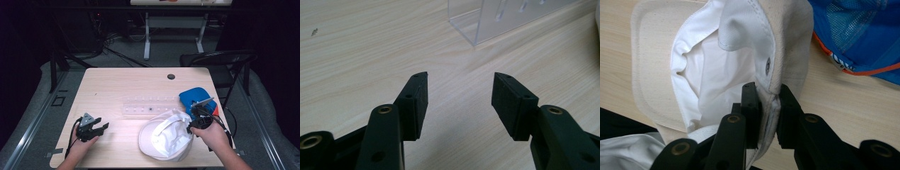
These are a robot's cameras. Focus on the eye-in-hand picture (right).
Please estimate how far the spot at (693, 30) lies from the blue cap at (861, 35). Answer: 20.5 centimetres
Determine the distance from the spot at (630, 89) to the spot at (836, 22). Answer: 32.1 centimetres
Determine the distance from the spot at (727, 124) to the spot at (823, 40). Answer: 14.0 centimetres
which one is more distant the spot at (823, 40) or the spot at (693, 30) Answer: the spot at (693, 30)
The spot at (639, 68) to the spot at (680, 116), how far? Answer: 10.4 centimetres
